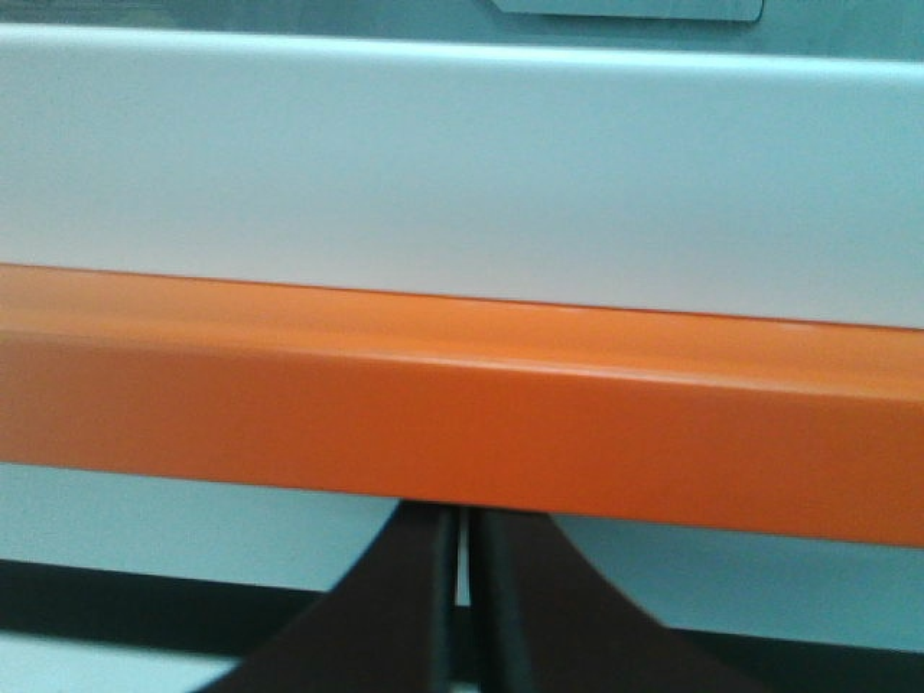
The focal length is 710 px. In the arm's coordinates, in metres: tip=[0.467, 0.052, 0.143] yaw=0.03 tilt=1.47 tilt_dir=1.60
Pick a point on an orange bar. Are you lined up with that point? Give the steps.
Orange bar: pixel (661, 417)
Spot straight below the gripper: (463, 501)
Offset right in the picture ≈ 0.022 m
Offset up in the picture ≈ -0.021 m (measured parallel to the ground, though from here the point appears above the landing spot)
Picture right, in the arm's axes = (cos(yaw), sin(yaw)) = (cos(0.03), sin(0.03)) = (1.000, 0.030)
Picture up, in the arm's axes = (-sin(yaw), cos(yaw)) = (-0.030, 1.000)
Move = offset right · picture right + offset up · picture up = 0.022 · (1.000, 0.030) + (-0.021) · (-0.030, 1.000) = (0.023, -0.020) m
New position = tip + move = (0.467, 0.052) + (0.023, -0.020) = (0.490, 0.032) m
Distance to move = √(0.023² + (-0.020)²) = 0.030 m
Lined up (within 0.02 m)? 0.030 ≥ 0.02, so no
